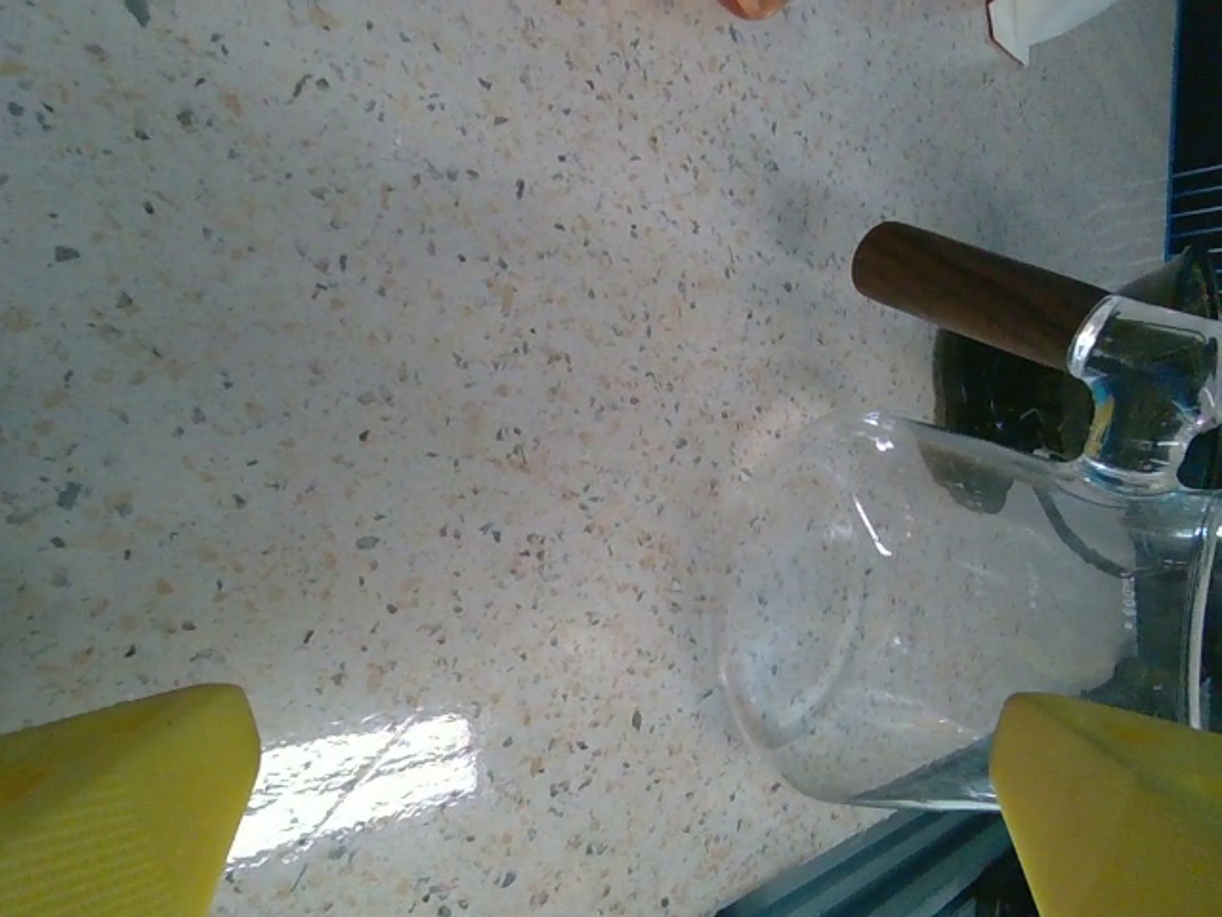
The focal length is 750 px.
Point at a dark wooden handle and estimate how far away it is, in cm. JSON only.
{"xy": [1007, 304], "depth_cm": 17.8}
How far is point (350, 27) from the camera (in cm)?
13.5
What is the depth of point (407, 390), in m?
0.145
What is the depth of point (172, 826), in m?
0.078
